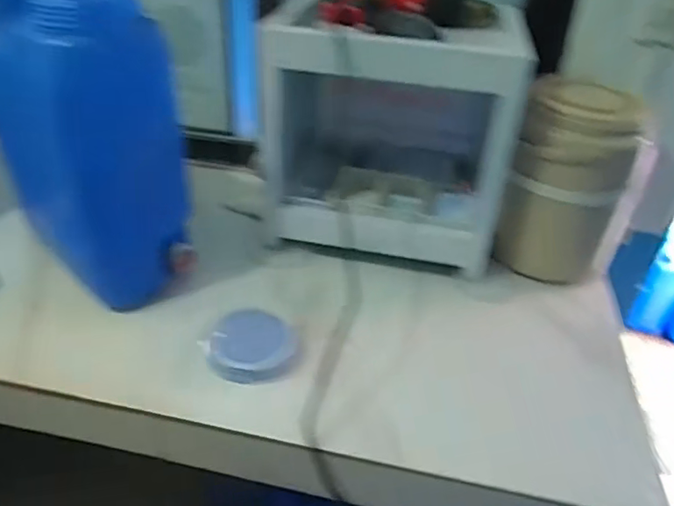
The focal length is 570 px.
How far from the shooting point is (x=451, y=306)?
2.920 ft

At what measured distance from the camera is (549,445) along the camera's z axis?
0.75 m

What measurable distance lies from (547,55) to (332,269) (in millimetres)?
526

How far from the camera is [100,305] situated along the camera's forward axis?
32.45 inches

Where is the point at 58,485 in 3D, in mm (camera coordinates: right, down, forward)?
(-664, 553, 1345)

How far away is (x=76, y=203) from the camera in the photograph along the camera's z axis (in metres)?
0.69

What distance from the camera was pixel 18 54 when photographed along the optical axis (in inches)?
24.15

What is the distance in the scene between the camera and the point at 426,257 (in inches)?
36.26

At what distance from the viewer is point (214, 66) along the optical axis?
3.475 feet

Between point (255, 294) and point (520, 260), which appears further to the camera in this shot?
point (520, 260)

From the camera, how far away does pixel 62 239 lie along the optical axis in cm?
77.1

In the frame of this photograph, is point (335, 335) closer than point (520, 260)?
Yes

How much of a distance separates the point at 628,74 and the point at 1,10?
2.961 ft

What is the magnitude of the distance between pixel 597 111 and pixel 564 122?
4.3 cm

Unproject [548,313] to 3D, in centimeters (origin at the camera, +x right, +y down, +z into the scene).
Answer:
(33.4, 9.5, 90.1)

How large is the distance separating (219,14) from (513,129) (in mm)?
567

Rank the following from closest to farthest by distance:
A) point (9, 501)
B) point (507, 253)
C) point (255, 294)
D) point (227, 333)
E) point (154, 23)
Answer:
1. point (154, 23)
2. point (227, 333)
3. point (255, 294)
4. point (507, 253)
5. point (9, 501)

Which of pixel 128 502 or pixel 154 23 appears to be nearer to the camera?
pixel 154 23

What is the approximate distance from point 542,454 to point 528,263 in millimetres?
312

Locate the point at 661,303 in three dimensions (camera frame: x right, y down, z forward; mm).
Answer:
(1389, 217, 2451)

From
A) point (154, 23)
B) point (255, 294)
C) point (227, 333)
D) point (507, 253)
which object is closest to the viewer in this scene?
point (154, 23)

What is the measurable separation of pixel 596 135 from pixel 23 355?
830mm

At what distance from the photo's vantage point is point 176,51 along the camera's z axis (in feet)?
3.46
